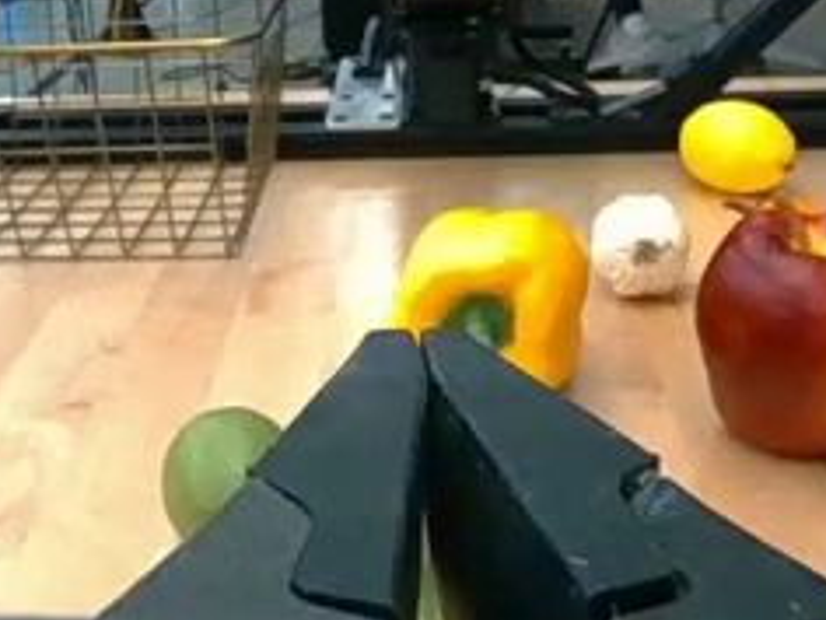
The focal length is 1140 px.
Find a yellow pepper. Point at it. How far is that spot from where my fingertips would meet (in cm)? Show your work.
Where the fingertips would meet: pixel (422, 403), depth: about 11.0 cm
Yellow pepper: pixel (498, 260), depth: about 42.9 cm
Ahead = object depth - fingertip depth = 42.9 - 11.0 = 31.9 cm
Right of the fingertips: about 5.8 cm
Down from the fingertips: about 0.2 cm
Total distance = sqrt(ahead^2 + right^2 + down^2) = sqrt(31.9^2 + 5.8^2 + 0.2^2) = 32.4 cm
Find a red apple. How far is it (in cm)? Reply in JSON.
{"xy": [810, 295], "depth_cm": 37.5}
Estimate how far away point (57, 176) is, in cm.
74.0
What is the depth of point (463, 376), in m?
0.094
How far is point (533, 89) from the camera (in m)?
0.784
